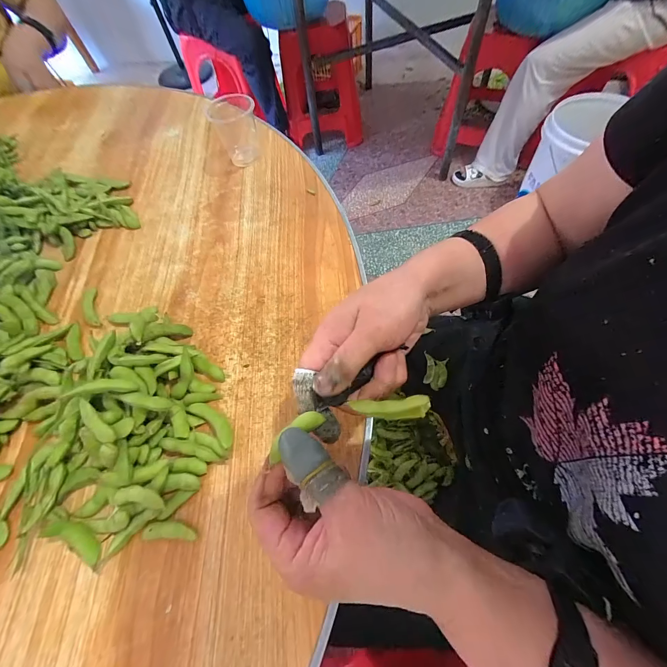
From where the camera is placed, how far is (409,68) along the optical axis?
1.916 meters

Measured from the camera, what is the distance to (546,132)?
3.234ft

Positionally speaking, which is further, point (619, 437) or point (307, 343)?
point (307, 343)

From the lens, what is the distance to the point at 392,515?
0.536 ft

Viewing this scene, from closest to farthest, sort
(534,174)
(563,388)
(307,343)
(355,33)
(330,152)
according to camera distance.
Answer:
(563,388), (307,343), (534,174), (330,152), (355,33)

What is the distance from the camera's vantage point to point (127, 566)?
230 millimetres

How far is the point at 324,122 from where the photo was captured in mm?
1516

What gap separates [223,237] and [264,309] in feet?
0.405

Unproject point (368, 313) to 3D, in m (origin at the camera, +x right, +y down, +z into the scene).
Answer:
(0.024, -0.014, 0.206)

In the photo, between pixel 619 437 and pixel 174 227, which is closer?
pixel 619 437

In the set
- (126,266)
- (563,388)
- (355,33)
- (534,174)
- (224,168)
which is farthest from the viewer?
(355,33)

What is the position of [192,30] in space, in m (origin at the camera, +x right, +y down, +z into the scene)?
(-0.571, -1.225, 1.246)

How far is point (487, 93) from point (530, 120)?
0.522 meters

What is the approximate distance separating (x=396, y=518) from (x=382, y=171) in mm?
1589

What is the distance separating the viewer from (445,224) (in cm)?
129.8

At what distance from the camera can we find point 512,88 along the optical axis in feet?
3.577

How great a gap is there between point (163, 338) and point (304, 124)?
1670 mm

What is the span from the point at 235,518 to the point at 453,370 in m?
0.350

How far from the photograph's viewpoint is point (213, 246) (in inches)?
14.80

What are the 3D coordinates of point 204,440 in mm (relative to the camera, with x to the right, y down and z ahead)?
(-109, 91, 262)

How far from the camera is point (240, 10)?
1150 millimetres

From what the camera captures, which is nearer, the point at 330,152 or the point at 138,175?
the point at 138,175

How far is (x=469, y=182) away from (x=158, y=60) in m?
2.041
